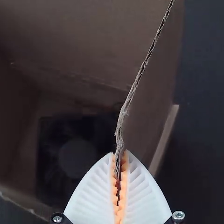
**How far away does the spot at pixel [86, 91] sit from the point where this was shot?**
Roughly 28.5 cm.

**Report the point-to-point distance between the black square cooling fan located at [75, 154] and the spot at pixel [193, 127].**
It comes to 13.9 cm.

**What's the distance to the spot at pixel [70, 207] from the camera position?**
Close to 10.4 cm.

**Is the spot at pixel [69, 208] further away from the camera than the black square cooling fan located at [75, 154]? True or false?**
false

**What's the z-distance of the spot at pixel [215, 95] from the camera?**
It's about 29.0 cm away.

**Give me the direct distance from the spot at pixel [70, 207] to the spot at pixel [215, 95].**
I get 24.3 cm.

**Determine the distance from the spot at pixel [69, 208] to the spot at pixel [86, 91].**
About 19.2 cm, straight-line.

